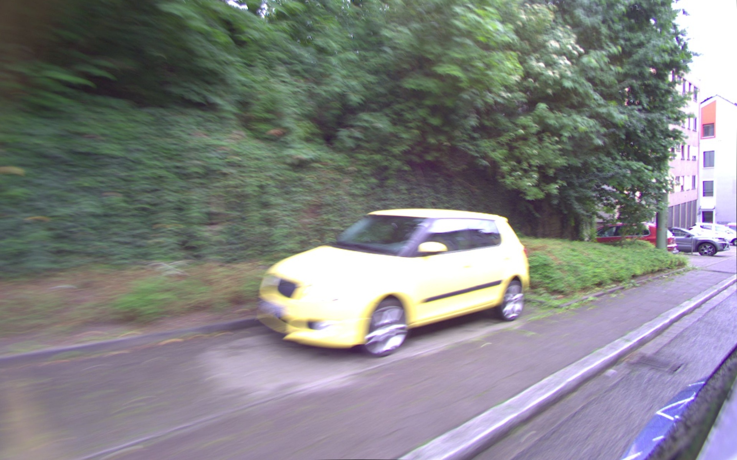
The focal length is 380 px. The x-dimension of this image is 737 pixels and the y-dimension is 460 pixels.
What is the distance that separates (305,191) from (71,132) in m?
3.34

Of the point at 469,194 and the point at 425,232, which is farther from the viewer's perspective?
the point at 469,194

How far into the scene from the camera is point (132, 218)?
519 centimetres

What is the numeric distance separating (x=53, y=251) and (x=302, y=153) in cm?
360

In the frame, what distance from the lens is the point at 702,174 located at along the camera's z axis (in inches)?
1480

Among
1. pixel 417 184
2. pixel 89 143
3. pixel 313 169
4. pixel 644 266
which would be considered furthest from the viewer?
pixel 644 266

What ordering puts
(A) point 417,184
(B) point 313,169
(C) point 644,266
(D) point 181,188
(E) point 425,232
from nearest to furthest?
(E) point 425,232 → (D) point 181,188 → (B) point 313,169 → (A) point 417,184 → (C) point 644,266

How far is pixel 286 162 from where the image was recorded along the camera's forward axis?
6.49 metres

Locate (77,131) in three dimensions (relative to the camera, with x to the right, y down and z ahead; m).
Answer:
(-3.54, -1.12, 4.71)

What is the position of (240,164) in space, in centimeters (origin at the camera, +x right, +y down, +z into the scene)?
(-194, -92, 598)

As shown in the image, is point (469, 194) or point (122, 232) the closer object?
point (122, 232)

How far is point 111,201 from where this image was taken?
499 centimetres

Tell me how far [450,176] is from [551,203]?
4.12m

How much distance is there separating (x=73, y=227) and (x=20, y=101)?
153cm

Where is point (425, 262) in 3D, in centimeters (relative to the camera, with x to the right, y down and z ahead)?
(68, 39, 420)

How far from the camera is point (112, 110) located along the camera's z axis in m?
5.30

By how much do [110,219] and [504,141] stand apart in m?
7.60

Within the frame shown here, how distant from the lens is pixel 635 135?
34.1 feet

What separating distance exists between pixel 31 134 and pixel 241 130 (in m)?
2.69

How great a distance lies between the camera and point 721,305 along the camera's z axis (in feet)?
24.1

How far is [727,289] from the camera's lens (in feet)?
29.5

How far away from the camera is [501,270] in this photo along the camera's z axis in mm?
5114

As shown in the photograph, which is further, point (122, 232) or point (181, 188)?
point (181, 188)
